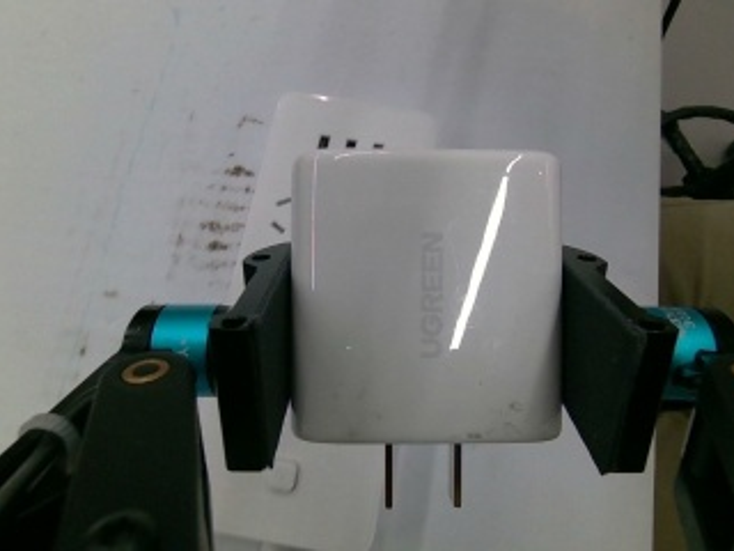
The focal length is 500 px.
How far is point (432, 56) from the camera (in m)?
0.307
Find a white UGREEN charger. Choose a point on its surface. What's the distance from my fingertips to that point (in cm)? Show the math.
Where the fingertips would meet: pixel (419, 303), depth ≈ 11.2 cm
White UGREEN charger: pixel (425, 226), depth ≈ 9.5 cm
Ahead = object depth − fingertip depth = 9.5 − 11.2 = -1.7 cm
Right of the fingertips ≈ 0.0 cm
Down from the fingertips ≈ -1.6 cm
Distance = √(ahead² + right² + down²) = √((-1.7)² + 0.0² + (-1.6)²) = 2.3 cm
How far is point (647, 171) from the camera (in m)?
0.287
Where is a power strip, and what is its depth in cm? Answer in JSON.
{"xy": [303, 506], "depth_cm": 20.6}
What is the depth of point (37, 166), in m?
0.283
